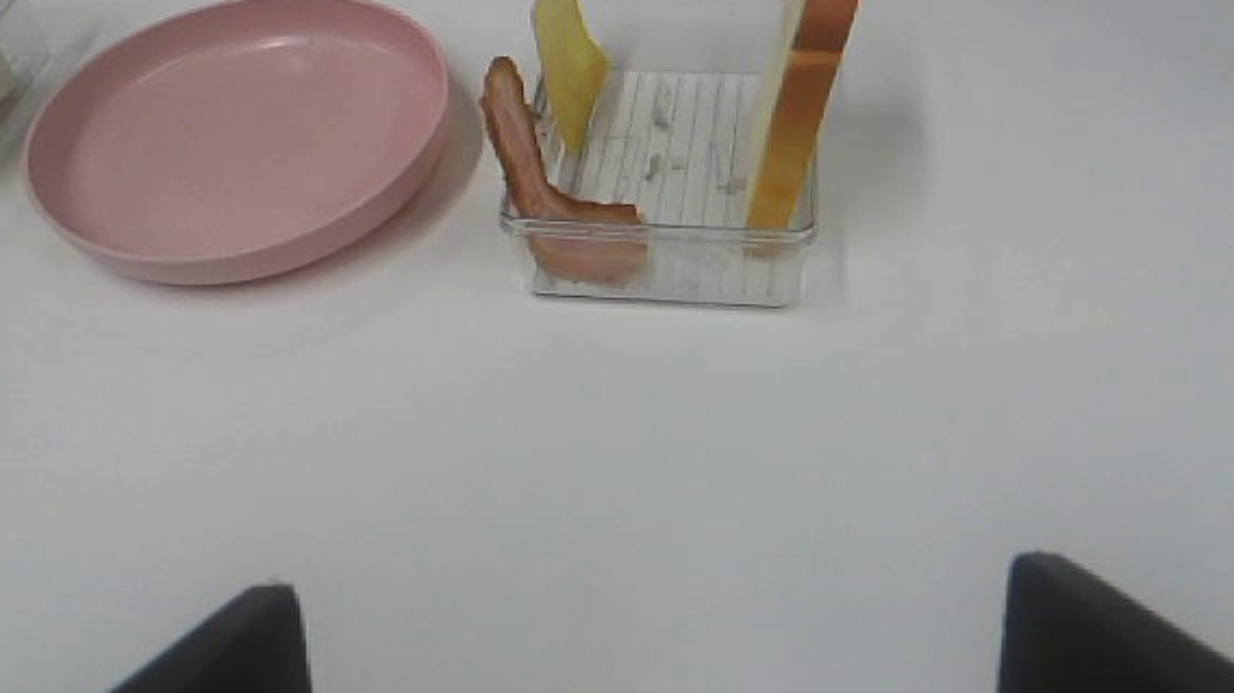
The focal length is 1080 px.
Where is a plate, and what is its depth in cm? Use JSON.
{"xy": [233, 142], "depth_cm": 56.1}
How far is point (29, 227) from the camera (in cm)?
53.5
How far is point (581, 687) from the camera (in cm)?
37.0
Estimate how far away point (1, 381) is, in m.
0.472
